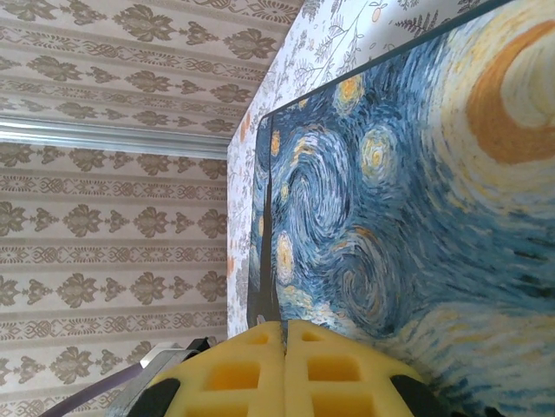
1. In this image, is the surface at (440, 81) over 3.3 centimetres away from the camera? Format: JSON
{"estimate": true}
2. In this image, is the surface at (326, 299) over 6 centimetres away from the camera? Format: JSON
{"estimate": true}
3. In this image, is the surface at (407, 373) over 4 centimetres away from the camera? Format: JSON
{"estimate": true}
4. In this image, is the surface at (182, 237) over 50 centimetres away from the camera? Format: JSON
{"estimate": true}
